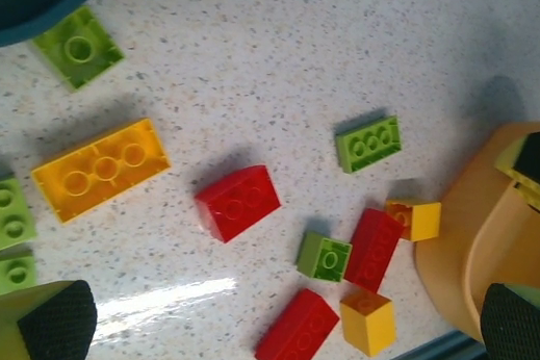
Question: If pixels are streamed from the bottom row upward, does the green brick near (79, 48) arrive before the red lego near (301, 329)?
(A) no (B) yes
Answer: (A)

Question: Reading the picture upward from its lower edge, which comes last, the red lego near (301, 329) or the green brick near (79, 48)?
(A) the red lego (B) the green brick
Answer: (B)

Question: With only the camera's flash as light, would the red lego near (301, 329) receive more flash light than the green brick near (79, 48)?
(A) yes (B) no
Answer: (B)

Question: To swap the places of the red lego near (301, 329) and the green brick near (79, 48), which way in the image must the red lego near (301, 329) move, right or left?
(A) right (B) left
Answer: (B)

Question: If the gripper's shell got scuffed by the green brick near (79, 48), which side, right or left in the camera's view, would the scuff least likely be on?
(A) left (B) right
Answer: (B)

